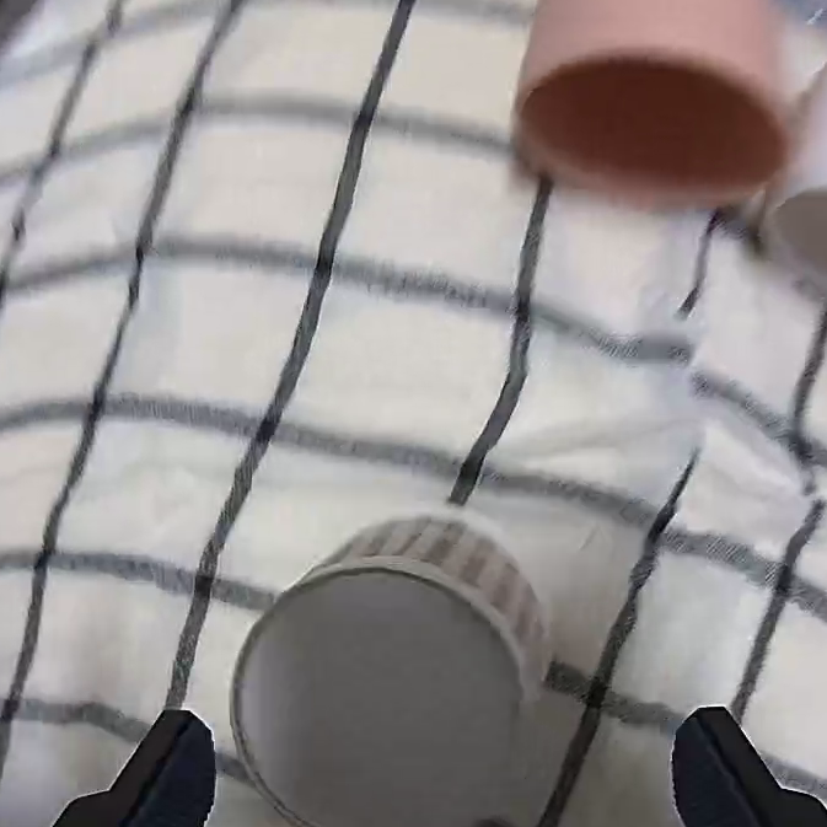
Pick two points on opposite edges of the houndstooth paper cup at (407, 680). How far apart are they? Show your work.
Actual size ~ 5.0 cm
Endpoints: (252, 631), (520, 717)
Size in pixels = sqrt((520 - 252)**2 + (717 - 631)**2) = 281 px
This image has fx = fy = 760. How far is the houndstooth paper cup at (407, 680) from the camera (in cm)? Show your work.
Depth = focal length * actual size / size in pixels = 760 * 5.0 / 281 = 13.5 cm
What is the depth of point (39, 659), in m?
0.230
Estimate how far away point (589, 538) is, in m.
0.220
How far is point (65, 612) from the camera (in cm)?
23.0
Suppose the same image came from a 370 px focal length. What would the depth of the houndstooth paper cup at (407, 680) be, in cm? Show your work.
Depth = focal length * actual size / size in pixels = 370 * 5.0 / 281 = 6.6 cm
